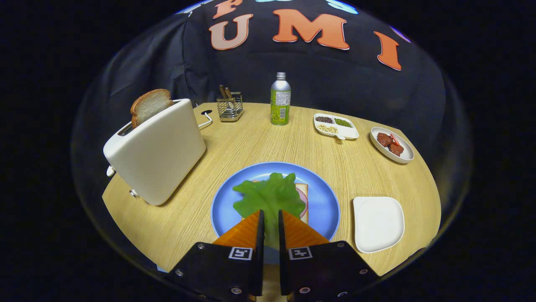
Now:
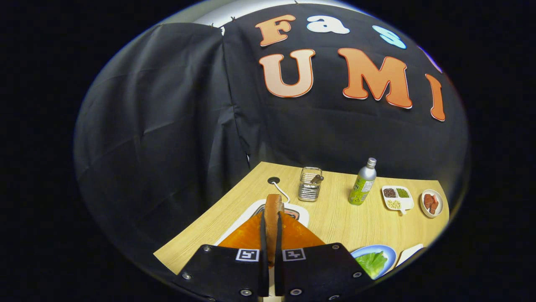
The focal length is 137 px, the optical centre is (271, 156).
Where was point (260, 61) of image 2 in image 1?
[210, 28]
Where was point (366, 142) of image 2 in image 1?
[299, 77]
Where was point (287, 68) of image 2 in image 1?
[229, 29]
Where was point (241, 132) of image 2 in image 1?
[190, 85]
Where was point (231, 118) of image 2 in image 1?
[181, 73]
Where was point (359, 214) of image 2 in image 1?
[279, 133]
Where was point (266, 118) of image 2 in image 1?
[210, 69]
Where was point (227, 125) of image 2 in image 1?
[177, 79]
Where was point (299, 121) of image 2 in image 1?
[236, 67]
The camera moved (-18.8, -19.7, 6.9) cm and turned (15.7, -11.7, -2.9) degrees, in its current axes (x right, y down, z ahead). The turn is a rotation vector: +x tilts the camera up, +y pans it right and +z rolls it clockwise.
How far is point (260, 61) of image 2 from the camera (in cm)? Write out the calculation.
Match in image 1: (210, 28)
Lens distortion: too large to triangulate
Depth by eye ≈ 63.1 cm
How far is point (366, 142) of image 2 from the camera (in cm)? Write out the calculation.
Match in image 1: (299, 77)
Lens distortion: too large to triangulate
Depth by eye ≈ 56.8 cm
